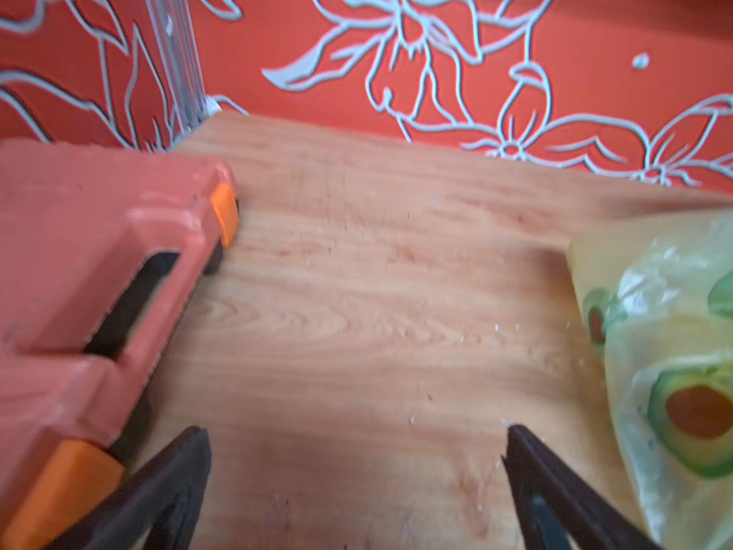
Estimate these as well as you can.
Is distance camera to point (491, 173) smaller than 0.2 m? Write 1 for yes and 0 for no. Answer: 0
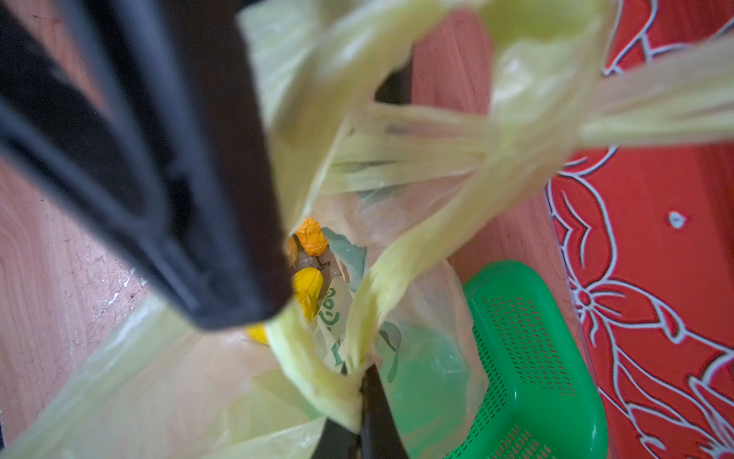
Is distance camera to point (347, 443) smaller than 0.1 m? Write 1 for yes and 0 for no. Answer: 1
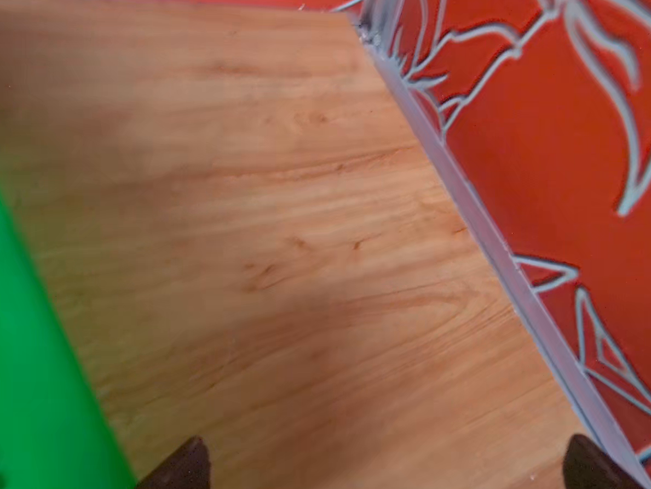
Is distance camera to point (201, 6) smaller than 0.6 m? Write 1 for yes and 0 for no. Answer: 1
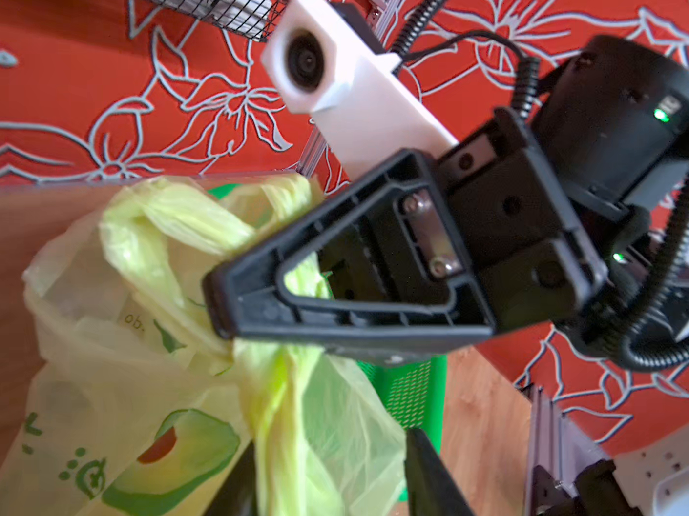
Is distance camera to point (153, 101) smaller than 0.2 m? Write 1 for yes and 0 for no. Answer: 0
